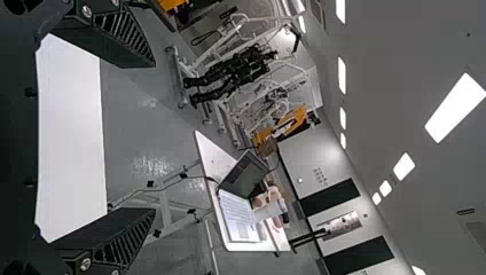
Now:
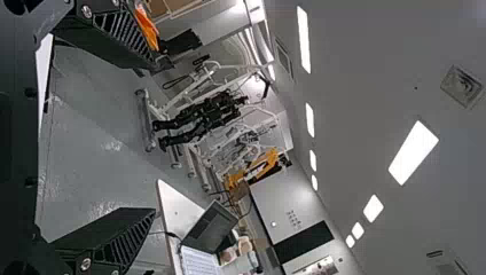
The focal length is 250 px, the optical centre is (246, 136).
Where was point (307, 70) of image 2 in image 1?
[342, 20]
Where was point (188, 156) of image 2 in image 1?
[218, 113]
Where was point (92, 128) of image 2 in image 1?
[129, 86]
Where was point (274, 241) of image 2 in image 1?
[300, 196]
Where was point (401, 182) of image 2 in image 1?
[438, 140]
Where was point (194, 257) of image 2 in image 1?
[230, 199]
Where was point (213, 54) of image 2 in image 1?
[241, 6]
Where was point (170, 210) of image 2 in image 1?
[207, 158]
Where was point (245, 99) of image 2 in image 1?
[274, 53]
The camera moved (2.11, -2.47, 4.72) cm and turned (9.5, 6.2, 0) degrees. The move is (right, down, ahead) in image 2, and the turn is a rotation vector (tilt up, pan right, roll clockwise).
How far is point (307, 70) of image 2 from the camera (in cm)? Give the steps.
Same point in image 1: (342, 20)
Lens distortion: small
Corrected for the turn = (342, 20) rotated by (-9.5, -6.2, 0) degrees = (307, 70)
Shift in x = 307 - 307 = 0 px, too small to triangulate
Estimated depth ≈ 467.7 cm
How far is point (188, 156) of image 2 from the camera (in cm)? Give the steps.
Same point in image 1: (218, 113)
Lens distortion: small
Corrected for the turn = (218, 113) rotated by (-9.5, -6.2, 0) degrees = (190, 155)
Shift in x = 190 - 188 = 2 px, too small to triangulate
Estimated depth ≈ 432.1 cm
